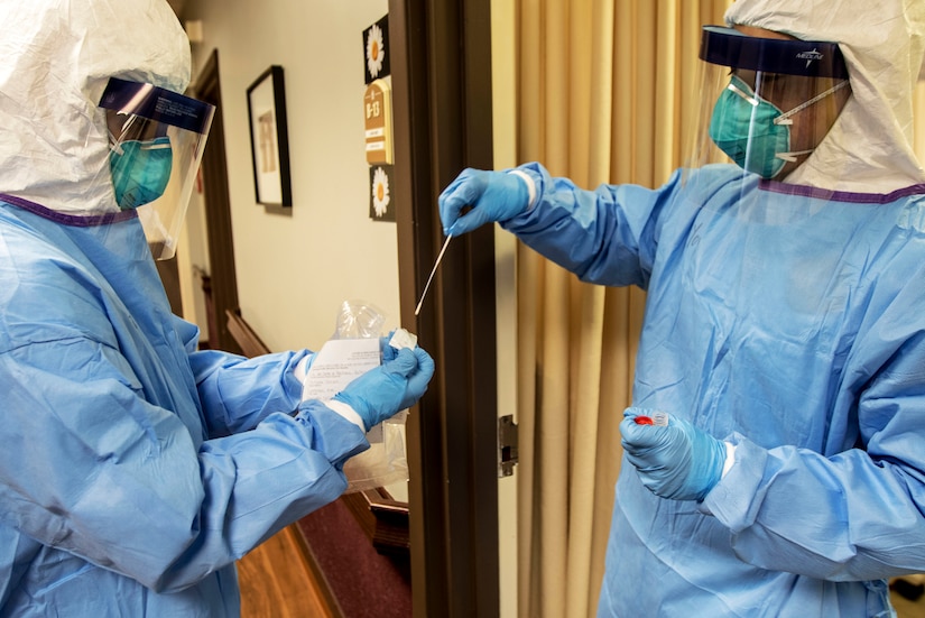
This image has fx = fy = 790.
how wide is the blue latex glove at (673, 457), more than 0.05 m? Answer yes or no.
yes
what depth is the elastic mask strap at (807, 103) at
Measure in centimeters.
about 101.0 cm
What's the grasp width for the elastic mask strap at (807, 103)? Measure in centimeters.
about 0.7 cm
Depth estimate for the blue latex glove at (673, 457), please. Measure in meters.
about 0.969 m
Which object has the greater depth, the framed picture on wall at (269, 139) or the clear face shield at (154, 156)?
the framed picture on wall
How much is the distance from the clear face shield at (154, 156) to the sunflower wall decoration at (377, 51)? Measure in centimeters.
about 50.8 cm
